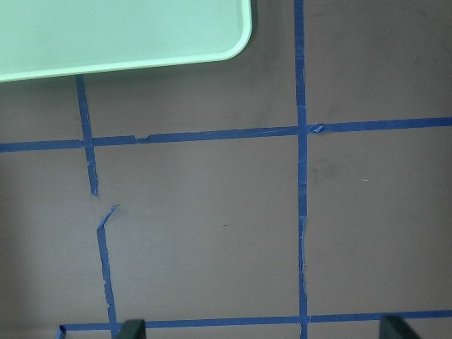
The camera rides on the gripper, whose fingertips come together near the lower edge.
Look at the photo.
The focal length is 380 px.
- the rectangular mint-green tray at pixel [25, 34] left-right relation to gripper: left
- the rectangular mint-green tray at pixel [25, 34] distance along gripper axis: 0.267 meters
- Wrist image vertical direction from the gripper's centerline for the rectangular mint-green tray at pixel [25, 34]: up
